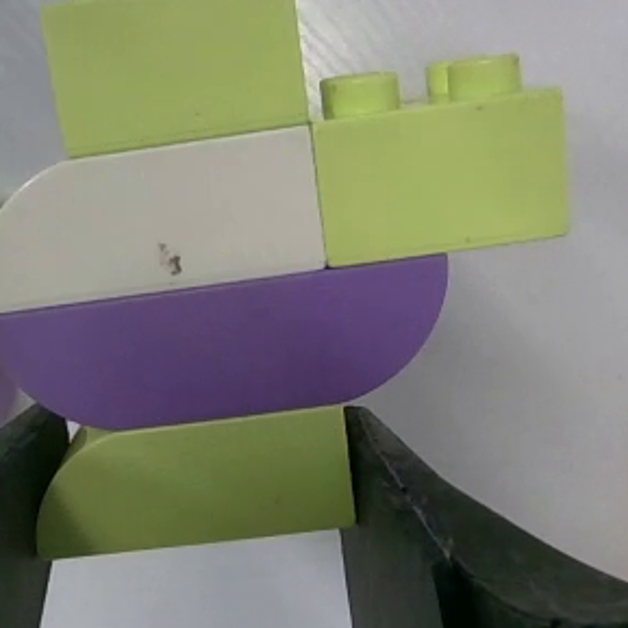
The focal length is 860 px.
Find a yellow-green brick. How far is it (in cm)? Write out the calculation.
Position in the image: (457, 170)
Endpoints: (318, 174), (563, 141)
Size in the image = sqrt((563 - 318)**2 + (174 - 141)**2) = 247 px
Actual size ~ 3.1 cm
Distance from the camera = focal length * actual size / size in the image = 860 * 3.1 / 247 = 10.8 cm
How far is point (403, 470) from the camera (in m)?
0.110
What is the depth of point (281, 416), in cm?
11.9
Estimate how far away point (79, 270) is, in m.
0.113
